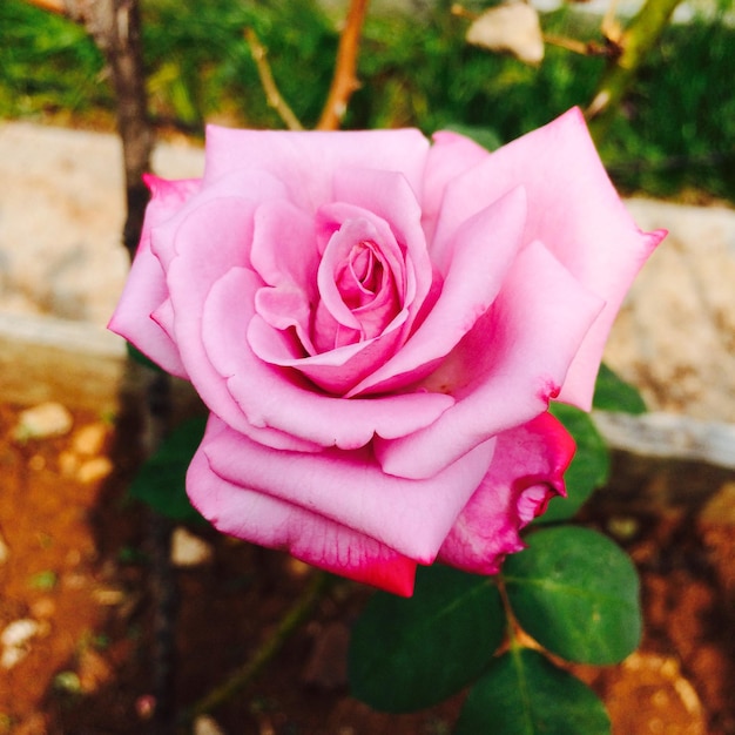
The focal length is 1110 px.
width of the rose bloom in scene (centimetres): 9
distance the thorny stem at column 263, row 649 to the rose bloom at column 383, row 335 (centimetres): 16
depth to the rose bloom (centimetres): 19
